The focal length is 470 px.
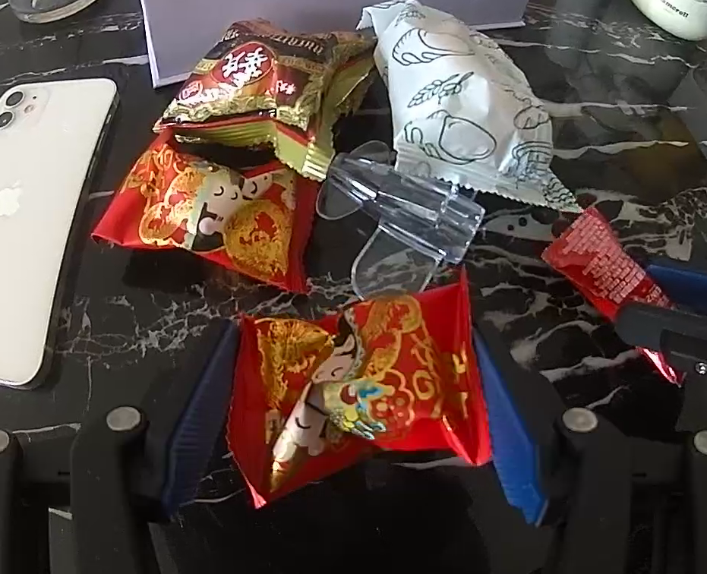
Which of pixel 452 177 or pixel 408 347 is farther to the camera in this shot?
pixel 452 177

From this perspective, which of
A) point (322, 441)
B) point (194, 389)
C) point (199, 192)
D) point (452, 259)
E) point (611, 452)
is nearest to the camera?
point (611, 452)

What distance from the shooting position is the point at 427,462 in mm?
141

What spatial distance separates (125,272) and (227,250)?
0.045 meters

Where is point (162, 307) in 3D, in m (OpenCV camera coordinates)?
(-0.065, 0.009, 0.151)

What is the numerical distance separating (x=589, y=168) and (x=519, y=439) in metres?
0.169

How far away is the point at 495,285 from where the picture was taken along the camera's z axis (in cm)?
17.0

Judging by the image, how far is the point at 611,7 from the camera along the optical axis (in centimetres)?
28.4

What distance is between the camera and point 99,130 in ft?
0.554

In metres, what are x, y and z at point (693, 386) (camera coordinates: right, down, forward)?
(0.139, 0.049, 0.153)

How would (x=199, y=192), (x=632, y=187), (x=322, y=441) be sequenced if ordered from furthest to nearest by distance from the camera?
(x=632, y=187) → (x=199, y=192) → (x=322, y=441)

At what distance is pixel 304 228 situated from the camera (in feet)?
0.524

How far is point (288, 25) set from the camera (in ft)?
0.623

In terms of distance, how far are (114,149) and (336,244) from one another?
105 mm

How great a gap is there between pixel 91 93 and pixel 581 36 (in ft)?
0.981

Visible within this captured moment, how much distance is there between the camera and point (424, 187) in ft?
0.521

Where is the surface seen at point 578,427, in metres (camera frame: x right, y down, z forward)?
(0.041, 0.028, 0.078)

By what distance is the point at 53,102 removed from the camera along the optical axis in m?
0.172

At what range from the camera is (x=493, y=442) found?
0.094m

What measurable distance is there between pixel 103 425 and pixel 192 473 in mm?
19

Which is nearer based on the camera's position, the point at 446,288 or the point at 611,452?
the point at 611,452

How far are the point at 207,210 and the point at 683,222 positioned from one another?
0.730 feet

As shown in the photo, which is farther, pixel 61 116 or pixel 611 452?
pixel 61 116
